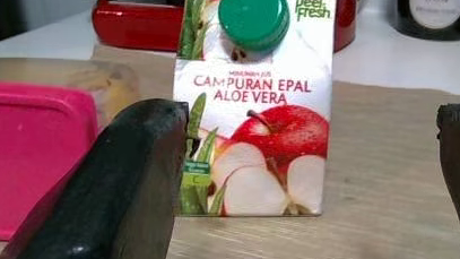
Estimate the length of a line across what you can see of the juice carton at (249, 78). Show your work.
Actual size ≈ 6.5 cm
Endpoints: (174, 72), (331, 85)
Size in pixels = √((331 − 174)² + (85 − 72)²) = 158 px
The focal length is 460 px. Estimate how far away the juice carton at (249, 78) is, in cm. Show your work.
Depth = focal length × actual size / size in pixels = 460 × 6.5 / 158 = 18.9 cm
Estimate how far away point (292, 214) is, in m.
0.197
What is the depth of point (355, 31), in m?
0.488
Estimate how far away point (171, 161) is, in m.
0.085
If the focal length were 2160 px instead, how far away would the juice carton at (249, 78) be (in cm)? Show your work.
Depth = focal length × actual size / size in pixels = 2160 × 6.5 / 158 = 88.9 cm
